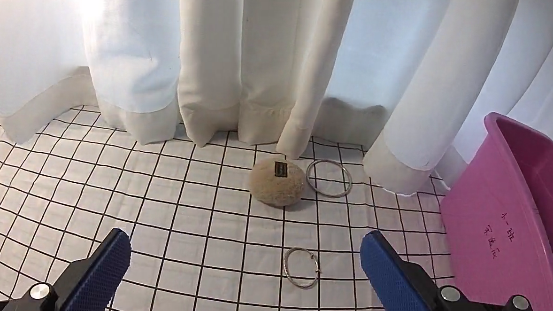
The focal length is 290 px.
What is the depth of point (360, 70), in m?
0.385
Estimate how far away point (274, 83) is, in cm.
38.3
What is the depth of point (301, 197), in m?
0.406
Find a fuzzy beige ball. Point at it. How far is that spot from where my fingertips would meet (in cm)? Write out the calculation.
Where the fingertips would meet: at (245, 225), depth ≈ 13.1 cm
Fuzzy beige ball: at (275, 183), depth ≈ 36.9 cm
Ahead = object depth - fingertip depth = 36.9 - 13.1 = 23.8 cm
Right of the fingertips ≈ 3.9 cm
Down from the fingertips ≈ 0.8 cm
Total distance = sqrt(ahead^2 + right^2 + down^2) = sqrt(23.8^2 + 3.9^2 + 0.8^2) = 24.1 cm
